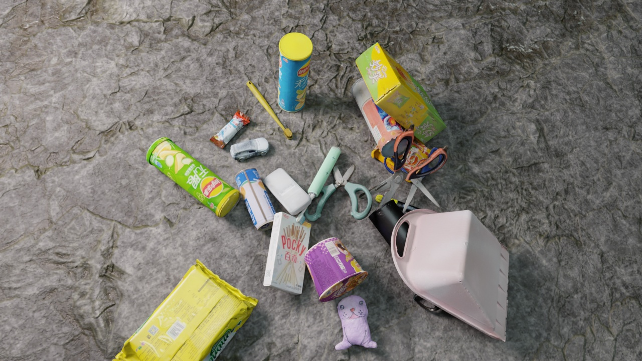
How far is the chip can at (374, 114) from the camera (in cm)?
108.4
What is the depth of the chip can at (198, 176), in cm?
100.7
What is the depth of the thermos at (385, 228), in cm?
98.5
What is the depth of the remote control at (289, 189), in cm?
101.3
